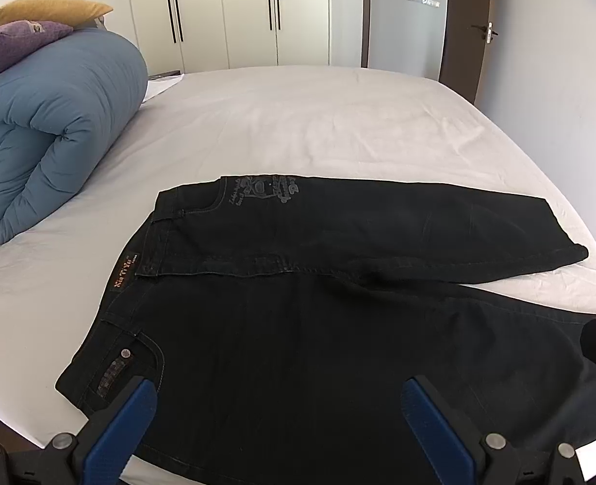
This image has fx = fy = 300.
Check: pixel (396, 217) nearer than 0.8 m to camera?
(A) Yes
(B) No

A

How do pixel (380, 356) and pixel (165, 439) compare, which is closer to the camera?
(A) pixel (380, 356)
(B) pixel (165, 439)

B

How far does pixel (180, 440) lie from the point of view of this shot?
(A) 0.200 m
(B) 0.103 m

A

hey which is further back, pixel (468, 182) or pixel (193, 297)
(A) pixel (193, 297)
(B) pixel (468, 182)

B

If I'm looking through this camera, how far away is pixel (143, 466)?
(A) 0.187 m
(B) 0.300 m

A

